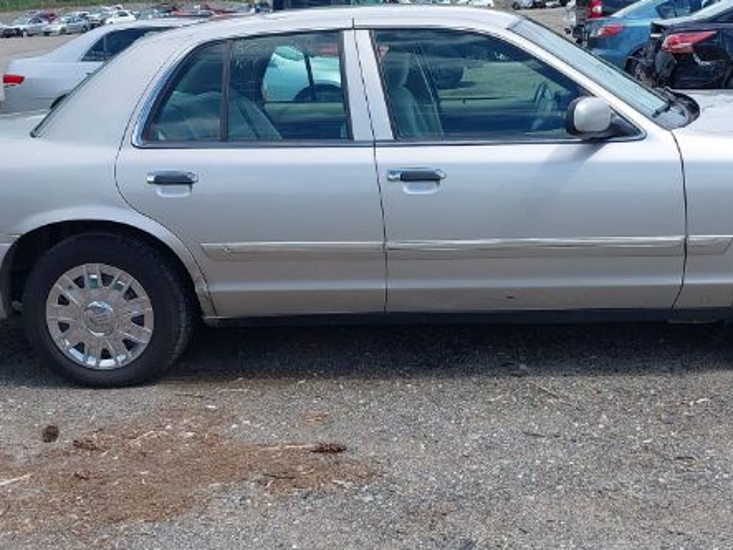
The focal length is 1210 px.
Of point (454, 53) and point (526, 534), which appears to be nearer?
point (526, 534)

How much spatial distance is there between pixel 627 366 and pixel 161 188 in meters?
2.16

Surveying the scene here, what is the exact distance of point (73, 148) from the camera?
5309 mm

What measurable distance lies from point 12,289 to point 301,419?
1.54 metres

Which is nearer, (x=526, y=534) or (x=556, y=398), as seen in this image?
(x=526, y=534)

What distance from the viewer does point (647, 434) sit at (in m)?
4.59

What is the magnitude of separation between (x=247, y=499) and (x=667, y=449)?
1536mm

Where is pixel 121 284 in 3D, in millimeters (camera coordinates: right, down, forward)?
(-1051, 36, 5290)

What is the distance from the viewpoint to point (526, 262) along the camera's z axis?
16.5 ft

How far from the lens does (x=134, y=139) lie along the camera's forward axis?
5.26m

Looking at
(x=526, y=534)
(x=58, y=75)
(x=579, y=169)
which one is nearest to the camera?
(x=526, y=534)

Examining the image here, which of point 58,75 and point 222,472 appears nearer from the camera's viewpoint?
point 222,472

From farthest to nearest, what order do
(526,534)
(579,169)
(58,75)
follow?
(58,75), (579,169), (526,534)

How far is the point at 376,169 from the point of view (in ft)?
16.5

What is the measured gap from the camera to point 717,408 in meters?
4.78

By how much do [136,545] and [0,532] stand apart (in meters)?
0.51

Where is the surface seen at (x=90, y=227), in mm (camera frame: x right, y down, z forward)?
(-1195, -207, 5321)

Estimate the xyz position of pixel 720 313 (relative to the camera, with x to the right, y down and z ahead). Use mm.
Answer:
(1510, 166, 5113)

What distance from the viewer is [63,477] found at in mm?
4580

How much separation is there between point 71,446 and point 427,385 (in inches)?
58.3

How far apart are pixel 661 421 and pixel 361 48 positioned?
6.58 feet

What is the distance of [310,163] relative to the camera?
5101 mm

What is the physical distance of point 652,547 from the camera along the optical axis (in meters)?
3.77
